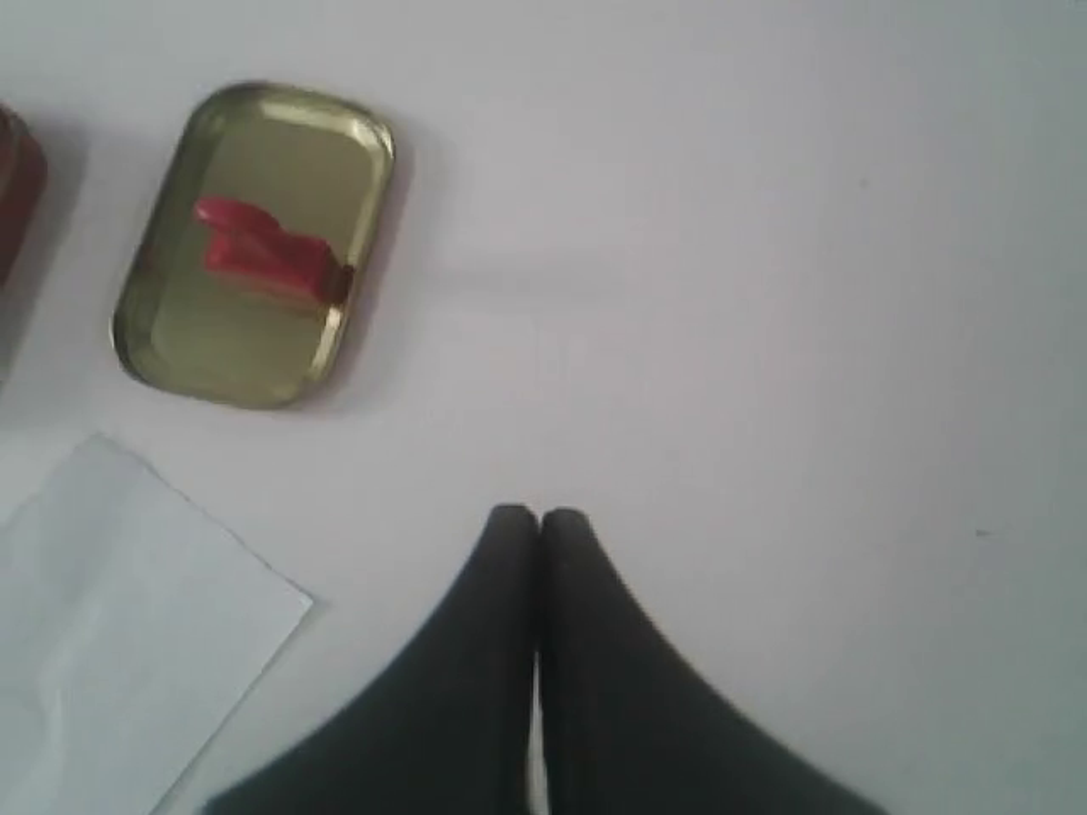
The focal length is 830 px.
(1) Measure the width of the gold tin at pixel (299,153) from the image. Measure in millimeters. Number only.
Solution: 92
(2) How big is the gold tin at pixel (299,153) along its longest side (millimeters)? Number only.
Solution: 143
